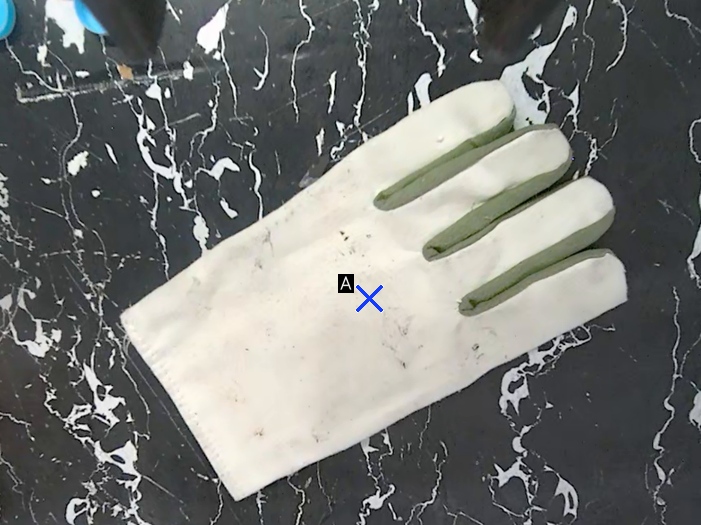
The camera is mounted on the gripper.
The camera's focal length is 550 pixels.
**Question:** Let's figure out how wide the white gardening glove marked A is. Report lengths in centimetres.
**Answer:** about 13.3 cm

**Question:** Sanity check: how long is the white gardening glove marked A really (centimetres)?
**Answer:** about 24.6 cm

